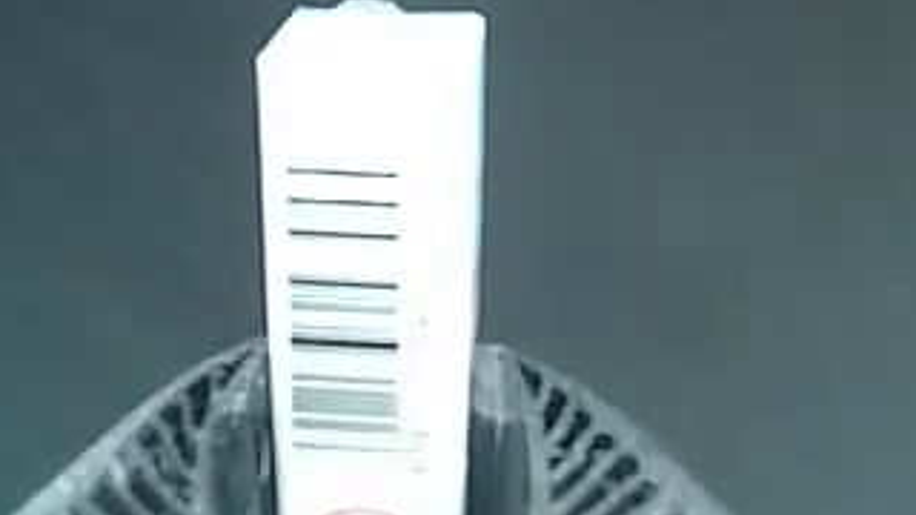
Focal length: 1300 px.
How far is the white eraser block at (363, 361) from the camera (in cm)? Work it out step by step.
Physical size ≈ 1.8 cm
Endpoints: (266, 360), (467, 364)
Size in pixels = √((467 − 266)² + (364 − 360)²) = 201 px
Depth = focal length × physical size ÷ size in pixels = 1300 × 1.8 ÷ 201 = 11.6 cm
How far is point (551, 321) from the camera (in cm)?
33.1
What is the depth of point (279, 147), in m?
0.112
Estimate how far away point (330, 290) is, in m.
0.116
